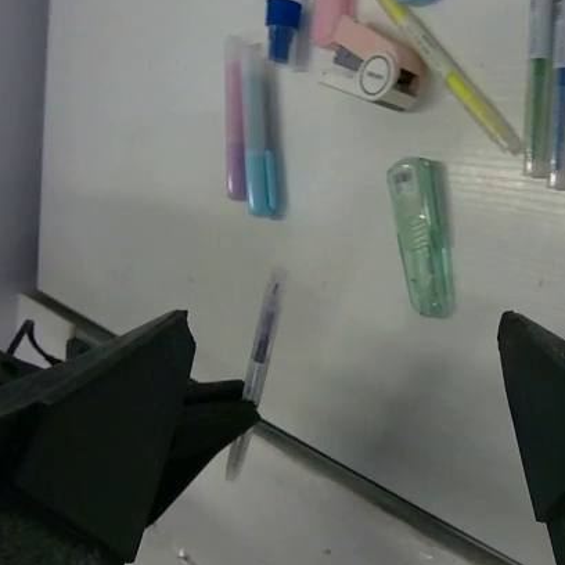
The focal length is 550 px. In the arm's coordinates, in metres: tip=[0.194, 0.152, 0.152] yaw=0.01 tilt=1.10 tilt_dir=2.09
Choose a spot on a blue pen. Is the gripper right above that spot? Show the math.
Blue pen: at (262, 183)
Going straight down, the gripper lands at: (558, 303)
Offset right in the picture: about -0.197 m
Offset up in the picture: about 0.073 m
Picture right, in the arm's axes = (cos(yaw), sin(yaw)) = (cos(0.01), sin(0.01)) = (1.000, 0.010)
Picture up, in the arm's axes = (-sin(yaw), cos(yaw)) = (-0.010, 1.000)
Move = offset right * picture right + offset up * picture up = -0.197 * (1.000, 0.010) + 0.073 * (-0.010, 1.000) = (-0.198, 0.071) m
New position = tip + move = (0.194, 0.152) + (-0.198, 0.071) = (-0.004, 0.223) m
Distance to move = sqrt((-0.198)^2 + 0.071^2) = 0.210 m
Lined up (within 0.02 m)? 0.210 >= 0.02, so no
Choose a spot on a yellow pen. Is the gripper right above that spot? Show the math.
Yellow pen: at (489, 119)
Going straight down, the gripper lands at: (558, 303)
Offset right in the picture: about -0.032 m
Offset up in the picture: about 0.089 m
Picture right, in the arm's axes = (cos(yaw), sin(yaw)) = (cos(0.01), sin(0.01)) = (1.000, 0.010)
Picture up, in the arm's axes = (-sin(yaw), cos(yaw)) = (-0.010, 1.000)
Move = offset right * picture right + offset up * picture up = -0.032 * (1.000, 0.010) + 0.089 * (-0.010, 1.000) = (-0.033, 0.089) m
New position = tip + move = (0.194, 0.152) + (-0.033, 0.089) = (0.161, 0.241) m
Distance to move = sqrt((-0.033)^2 + 0.089^2) = 0.095 m
Lined up (within 0.02 m)? 0.095 >= 0.02, so no
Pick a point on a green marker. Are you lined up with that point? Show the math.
Green marker: at (539, 79)
Going straight down, the gripper lands at: (558, 303)
Offset right in the picture: about -0.006 m
Offset up in the picture: about 0.103 m
Picture right, in the arm's axes = (cos(yaw), sin(yaw)) = (cos(0.01), sin(0.01)) = (1.000, 0.010)
Picture up, in the arm's axes = (-sin(yaw), cos(yaw)) = (-0.010, 1.000)
Move = offset right * picture right + offset up * picture up = -0.006 * (1.000, 0.010) + 0.103 * (-0.010, 1.000) = (-0.007, 0.103) m
New position = tip + move = (0.194, 0.152) + (-0.007, 0.103) = (0.187, 0.255) m
Distance to move = sqrt((-0.007)^2 + 0.103^2) = 0.103 m
Lined up (within 0.02 m)? 0.103 >= 0.02, so no
